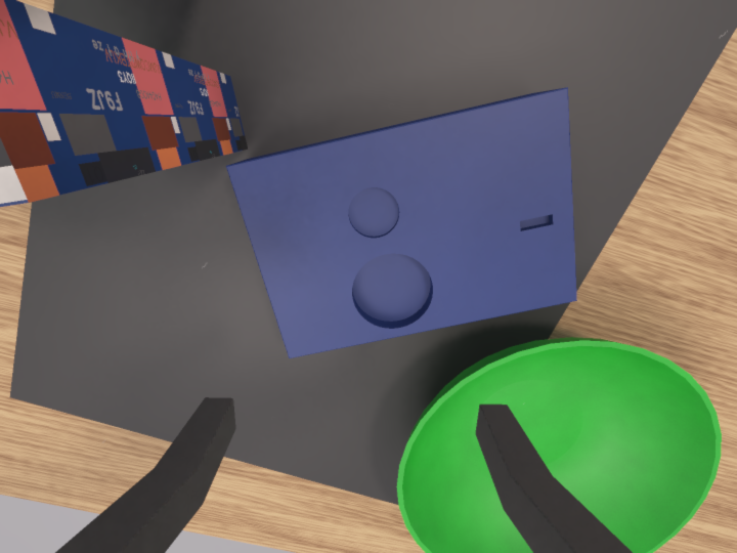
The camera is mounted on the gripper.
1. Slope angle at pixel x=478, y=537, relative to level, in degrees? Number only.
52
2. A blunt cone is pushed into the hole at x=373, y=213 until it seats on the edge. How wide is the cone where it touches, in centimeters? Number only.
2
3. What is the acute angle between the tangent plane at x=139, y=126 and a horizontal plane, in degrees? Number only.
90
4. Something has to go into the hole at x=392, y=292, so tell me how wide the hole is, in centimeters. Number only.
4
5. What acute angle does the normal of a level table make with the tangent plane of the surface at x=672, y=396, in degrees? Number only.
32
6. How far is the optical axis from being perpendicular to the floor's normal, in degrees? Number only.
70
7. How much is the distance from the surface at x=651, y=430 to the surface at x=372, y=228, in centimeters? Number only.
22
